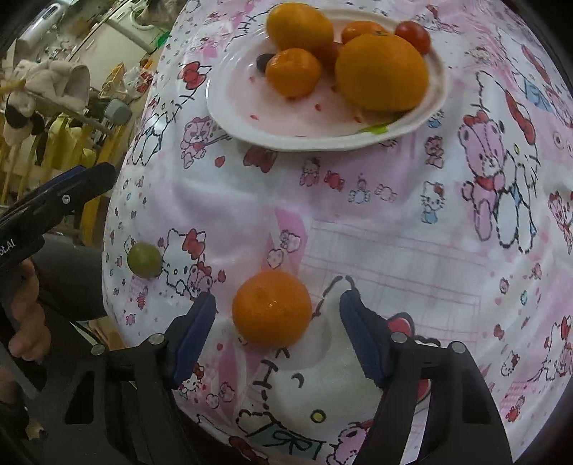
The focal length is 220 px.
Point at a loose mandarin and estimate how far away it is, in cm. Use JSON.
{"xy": [272, 308], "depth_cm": 10.4}
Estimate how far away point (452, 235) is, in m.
0.10
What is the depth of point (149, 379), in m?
0.05
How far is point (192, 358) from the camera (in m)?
0.08
